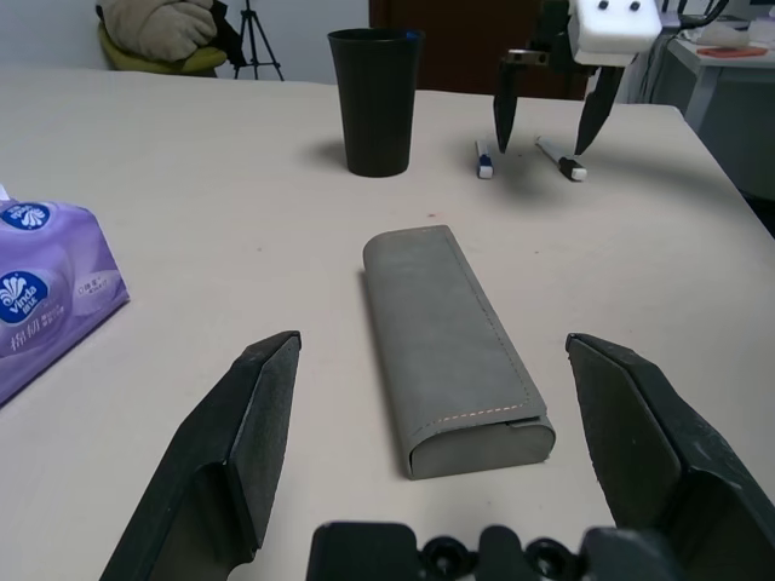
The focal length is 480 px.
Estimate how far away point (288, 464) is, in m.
0.19
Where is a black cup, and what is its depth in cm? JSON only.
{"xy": [375, 59], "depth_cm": 37.0}
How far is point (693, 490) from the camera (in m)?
0.07
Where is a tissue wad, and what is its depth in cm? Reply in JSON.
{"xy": [63, 285], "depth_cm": 23.3}
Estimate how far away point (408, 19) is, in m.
2.06
